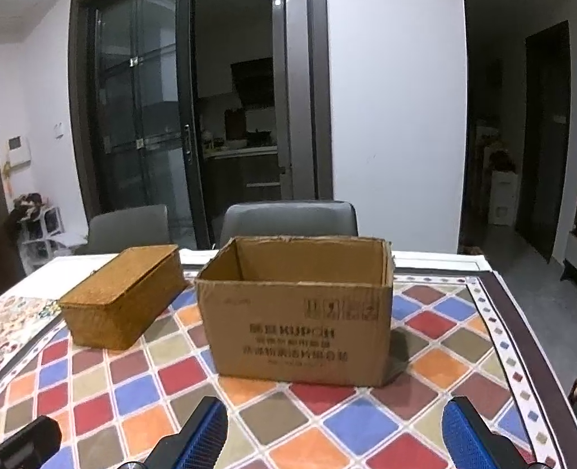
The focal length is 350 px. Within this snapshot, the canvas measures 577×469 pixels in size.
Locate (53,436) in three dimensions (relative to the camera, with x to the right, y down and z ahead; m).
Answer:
(-0.113, 0.083, 0.113)

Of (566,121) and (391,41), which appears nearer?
(391,41)

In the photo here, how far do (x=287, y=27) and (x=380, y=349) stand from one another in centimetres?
169.5

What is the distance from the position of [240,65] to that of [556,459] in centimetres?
397.1

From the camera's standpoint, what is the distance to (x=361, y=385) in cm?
39.9

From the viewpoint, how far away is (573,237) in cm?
183.3

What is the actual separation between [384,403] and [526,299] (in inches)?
80.22

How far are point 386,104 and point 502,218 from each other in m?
2.56

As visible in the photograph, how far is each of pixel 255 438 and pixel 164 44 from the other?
1954 mm

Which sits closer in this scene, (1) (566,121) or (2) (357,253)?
(2) (357,253)

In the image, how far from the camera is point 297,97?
5.366ft

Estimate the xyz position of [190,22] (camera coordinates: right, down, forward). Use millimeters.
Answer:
(-549, -1151, 1562)

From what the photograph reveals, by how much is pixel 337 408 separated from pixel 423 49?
1443 mm

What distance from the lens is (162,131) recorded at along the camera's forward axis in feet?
5.97

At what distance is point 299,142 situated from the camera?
1.71 metres

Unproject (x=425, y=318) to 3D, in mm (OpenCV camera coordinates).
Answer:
(227, 136, 535)

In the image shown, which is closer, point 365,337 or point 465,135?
point 365,337

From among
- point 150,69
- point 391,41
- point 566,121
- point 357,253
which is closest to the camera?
point 357,253

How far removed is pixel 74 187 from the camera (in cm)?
194.6

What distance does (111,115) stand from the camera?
1852 millimetres

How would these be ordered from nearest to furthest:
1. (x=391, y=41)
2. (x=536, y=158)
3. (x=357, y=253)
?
(x=357, y=253)
(x=391, y=41)
(x=536, y=158)

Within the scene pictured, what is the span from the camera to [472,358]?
42.3 cm

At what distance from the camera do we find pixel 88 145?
1905 mm
